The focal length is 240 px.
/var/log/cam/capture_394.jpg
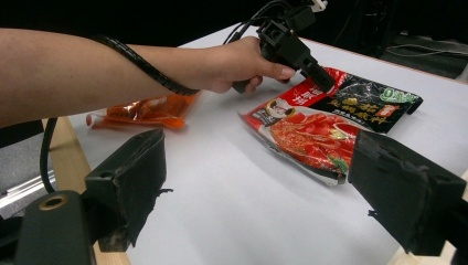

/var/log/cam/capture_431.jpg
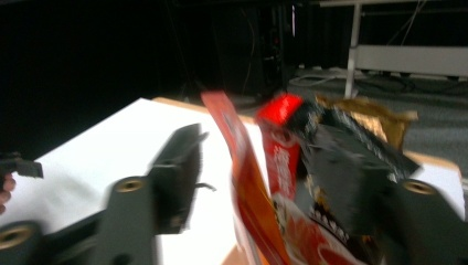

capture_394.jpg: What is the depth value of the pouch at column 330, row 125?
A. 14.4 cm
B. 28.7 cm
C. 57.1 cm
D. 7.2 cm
B
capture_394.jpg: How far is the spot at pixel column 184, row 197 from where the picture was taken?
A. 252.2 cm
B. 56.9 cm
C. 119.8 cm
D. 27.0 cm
D
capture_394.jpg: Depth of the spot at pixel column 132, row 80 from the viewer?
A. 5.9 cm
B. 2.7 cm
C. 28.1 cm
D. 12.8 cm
C
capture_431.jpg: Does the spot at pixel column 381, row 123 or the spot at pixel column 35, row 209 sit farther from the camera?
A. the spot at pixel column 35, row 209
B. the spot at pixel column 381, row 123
A
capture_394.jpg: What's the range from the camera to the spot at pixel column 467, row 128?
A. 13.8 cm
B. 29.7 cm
B
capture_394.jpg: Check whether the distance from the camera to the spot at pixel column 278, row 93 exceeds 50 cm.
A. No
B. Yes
A
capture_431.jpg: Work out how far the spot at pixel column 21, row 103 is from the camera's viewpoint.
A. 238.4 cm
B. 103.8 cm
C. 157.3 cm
B
